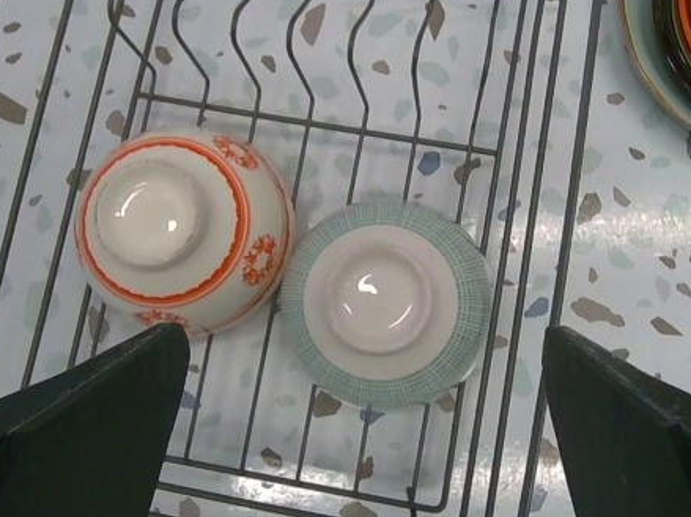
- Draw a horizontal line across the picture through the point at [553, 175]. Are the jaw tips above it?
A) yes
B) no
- B)
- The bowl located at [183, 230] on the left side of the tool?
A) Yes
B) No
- A)
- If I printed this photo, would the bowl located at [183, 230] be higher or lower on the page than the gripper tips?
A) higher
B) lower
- A)
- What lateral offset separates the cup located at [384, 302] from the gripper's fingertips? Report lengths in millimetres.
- 3 millimeters right
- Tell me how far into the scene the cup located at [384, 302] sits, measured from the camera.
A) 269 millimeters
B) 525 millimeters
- A)
